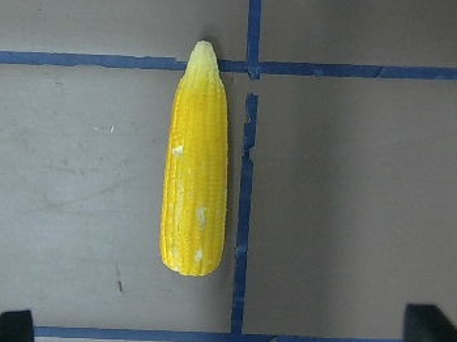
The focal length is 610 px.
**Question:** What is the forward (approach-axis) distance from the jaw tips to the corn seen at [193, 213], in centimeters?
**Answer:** 29.0cm.

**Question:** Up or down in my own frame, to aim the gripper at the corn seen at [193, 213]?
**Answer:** Down.

